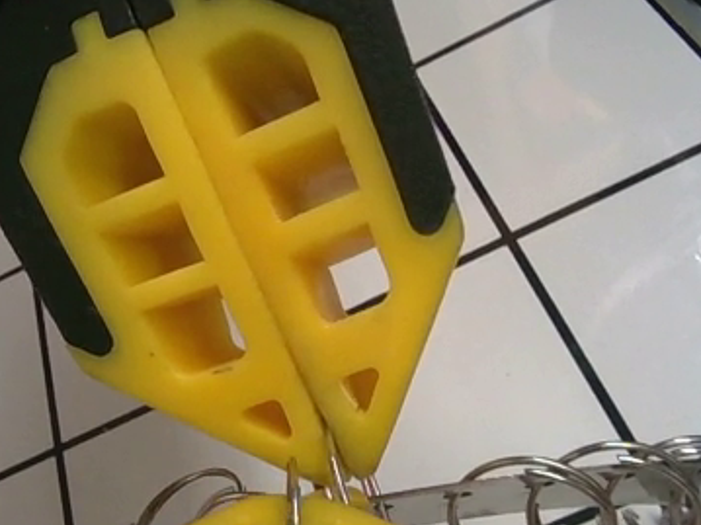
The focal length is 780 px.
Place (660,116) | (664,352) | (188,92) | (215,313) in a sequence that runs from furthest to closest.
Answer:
1. (660,116)
2. (664,352)
3. (215,313)
4. (188,92)

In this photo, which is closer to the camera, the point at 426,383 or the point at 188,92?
the point at 188,92

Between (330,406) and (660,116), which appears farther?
(660,116)

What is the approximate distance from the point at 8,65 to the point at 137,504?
0.238 m

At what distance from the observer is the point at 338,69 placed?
8.4 cm

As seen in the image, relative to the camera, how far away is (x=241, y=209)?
89mm

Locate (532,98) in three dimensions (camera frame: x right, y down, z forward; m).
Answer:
(0.074, -0.067, 0.324)

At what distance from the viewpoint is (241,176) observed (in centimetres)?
8.8

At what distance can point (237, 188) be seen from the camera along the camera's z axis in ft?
0.289

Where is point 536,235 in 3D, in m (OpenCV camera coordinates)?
(0.069, -0.010, 0.295)

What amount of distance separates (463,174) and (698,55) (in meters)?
0.101

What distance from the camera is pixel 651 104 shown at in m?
0.307

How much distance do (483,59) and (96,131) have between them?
0.909ft

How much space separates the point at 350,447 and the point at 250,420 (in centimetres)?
1.3

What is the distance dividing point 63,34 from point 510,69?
0.908 ft

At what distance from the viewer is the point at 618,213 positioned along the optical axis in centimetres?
29.0

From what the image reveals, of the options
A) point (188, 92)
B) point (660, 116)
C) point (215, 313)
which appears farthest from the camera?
point (660, 116)

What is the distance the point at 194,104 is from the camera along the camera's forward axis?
0.279ft

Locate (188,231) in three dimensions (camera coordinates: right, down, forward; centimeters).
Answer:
(-2.0, -0.4, 9.6)

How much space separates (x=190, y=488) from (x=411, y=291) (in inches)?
8.69

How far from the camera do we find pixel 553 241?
29.2cm

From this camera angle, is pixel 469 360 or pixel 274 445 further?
pixel 469 360

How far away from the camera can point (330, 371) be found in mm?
95
